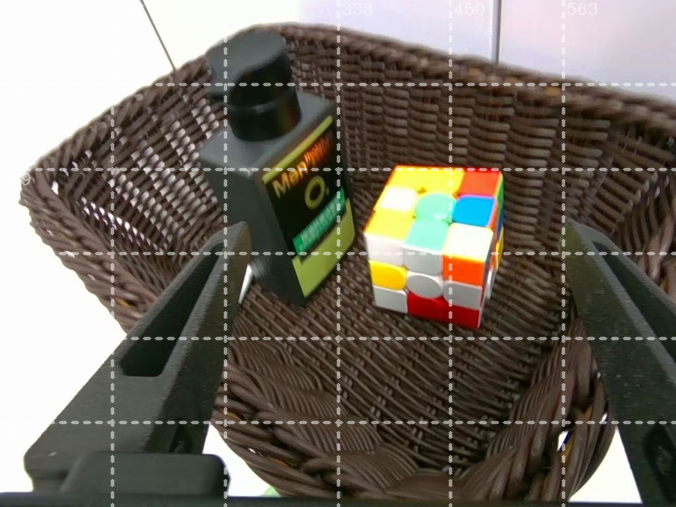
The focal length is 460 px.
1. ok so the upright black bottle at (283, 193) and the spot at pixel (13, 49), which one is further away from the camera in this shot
The more distant is the spot at pixel (13, 49).
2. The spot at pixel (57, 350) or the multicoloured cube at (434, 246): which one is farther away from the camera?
The spot at pixel (57, 350) is farther.
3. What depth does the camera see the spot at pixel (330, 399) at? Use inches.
It's roughly 8.8 inches from the lens.
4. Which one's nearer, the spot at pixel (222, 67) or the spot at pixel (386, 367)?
The spot at pixel (222, 67) is nearer.
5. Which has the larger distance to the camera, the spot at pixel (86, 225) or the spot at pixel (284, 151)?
The more distant is the spot at pixel (86, 225).
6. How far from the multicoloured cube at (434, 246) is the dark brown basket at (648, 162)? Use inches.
3.7 inches
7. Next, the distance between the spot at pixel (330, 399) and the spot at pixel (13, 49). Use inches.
17.3 inches or so.
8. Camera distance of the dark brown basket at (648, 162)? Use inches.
The dark brown basket at (648, 162) sits about 7.0 inches away.
